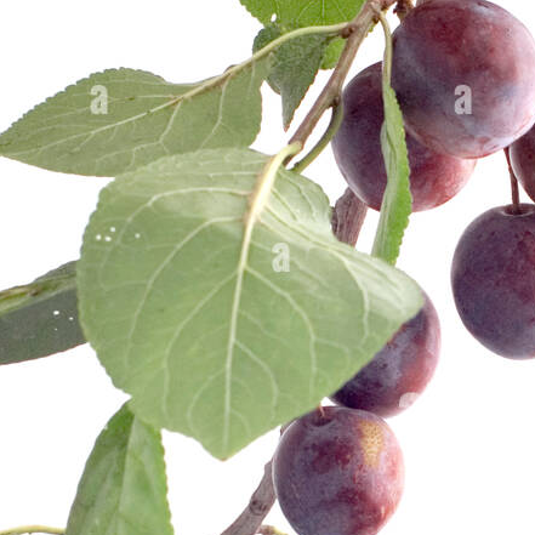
**Question:** Quick one: is the plum at pixel column 467, row 75 under 6.4 cm wide?
**Answer:** yes

**Question:** At what distance from the camera does the plum cluster at pixel column 490, row 268 appear, in centimetres?
**Answer:** approx. 54.6 cm

